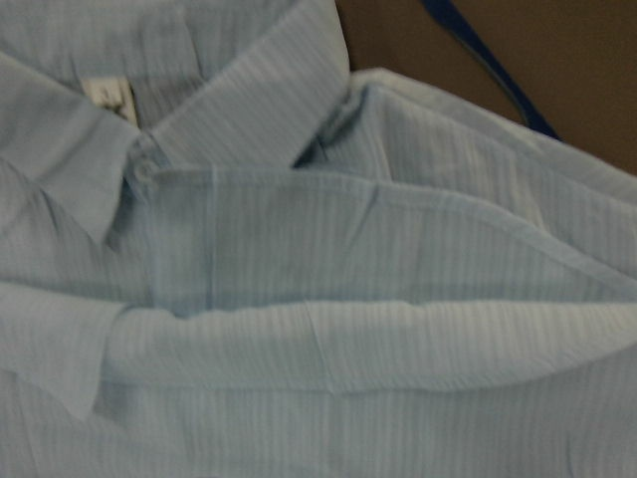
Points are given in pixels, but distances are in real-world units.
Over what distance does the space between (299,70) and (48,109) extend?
0.424 ft

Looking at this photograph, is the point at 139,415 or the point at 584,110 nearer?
the point at 584,110

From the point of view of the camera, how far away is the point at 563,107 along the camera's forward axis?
0.685 feet

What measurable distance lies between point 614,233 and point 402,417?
5.66 inches

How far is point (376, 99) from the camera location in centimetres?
21.6

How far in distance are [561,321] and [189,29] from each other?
22.5cm

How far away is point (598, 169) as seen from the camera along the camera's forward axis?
214 mm

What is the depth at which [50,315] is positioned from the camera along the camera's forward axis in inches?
10.20

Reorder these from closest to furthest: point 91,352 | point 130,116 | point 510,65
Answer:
point 510,65, point 130,116, point 91,352

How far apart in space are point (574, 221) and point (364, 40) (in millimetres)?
131

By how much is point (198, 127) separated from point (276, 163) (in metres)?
0.04

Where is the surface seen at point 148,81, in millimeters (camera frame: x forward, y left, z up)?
(225, 83, 76)

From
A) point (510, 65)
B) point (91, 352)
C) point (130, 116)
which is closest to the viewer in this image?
point (510, 65)

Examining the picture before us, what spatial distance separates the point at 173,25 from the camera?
21.7 cm

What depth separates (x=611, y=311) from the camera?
0.722 feet

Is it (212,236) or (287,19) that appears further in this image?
(212,236)

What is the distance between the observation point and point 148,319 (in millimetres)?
254

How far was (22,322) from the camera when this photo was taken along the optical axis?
0.862ft

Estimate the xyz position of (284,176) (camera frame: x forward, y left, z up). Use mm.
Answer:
(230, 18, 30)

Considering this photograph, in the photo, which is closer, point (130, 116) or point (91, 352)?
point (130, 116)

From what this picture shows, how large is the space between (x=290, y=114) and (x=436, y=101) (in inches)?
2.72

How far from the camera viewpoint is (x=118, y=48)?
222mm

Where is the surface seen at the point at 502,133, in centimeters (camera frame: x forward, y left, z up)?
(21.4, -8.5, 4.8)
